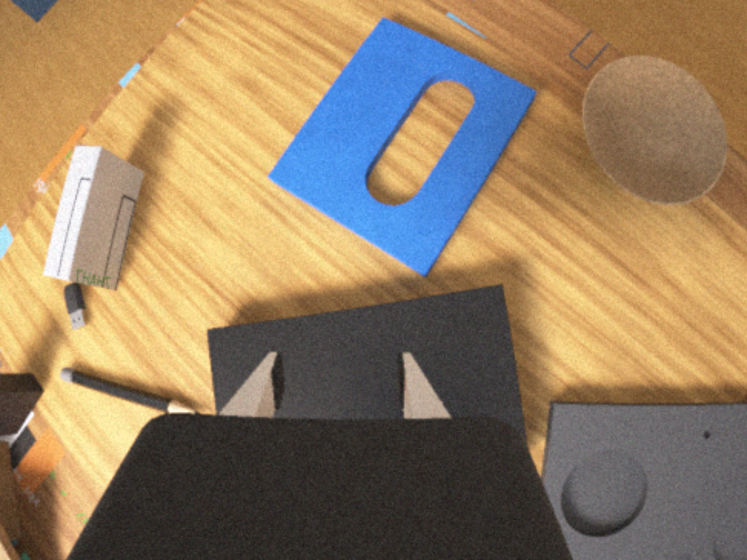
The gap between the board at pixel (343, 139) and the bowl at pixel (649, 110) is 4 centimetres.
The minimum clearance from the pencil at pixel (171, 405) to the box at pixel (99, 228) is 6 centimetres.
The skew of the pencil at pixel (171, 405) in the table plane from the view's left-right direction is 8°.
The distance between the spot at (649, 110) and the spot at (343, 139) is 19 centimetres.
